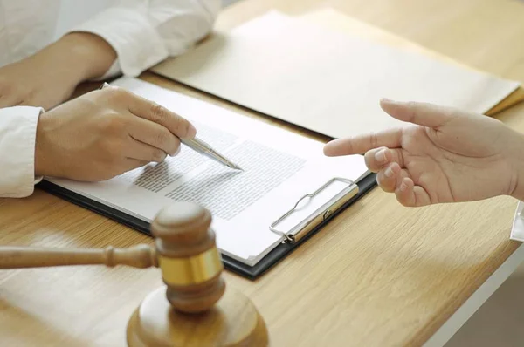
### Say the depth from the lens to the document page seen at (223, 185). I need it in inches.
about 41.5 in

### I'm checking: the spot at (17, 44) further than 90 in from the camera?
nope

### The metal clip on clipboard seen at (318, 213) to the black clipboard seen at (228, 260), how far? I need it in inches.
about 3.6 in

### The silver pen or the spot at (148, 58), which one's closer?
the silver pen

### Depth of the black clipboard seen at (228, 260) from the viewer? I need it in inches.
about 38.1 in

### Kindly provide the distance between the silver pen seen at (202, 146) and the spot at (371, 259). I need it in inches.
about 7.8 in

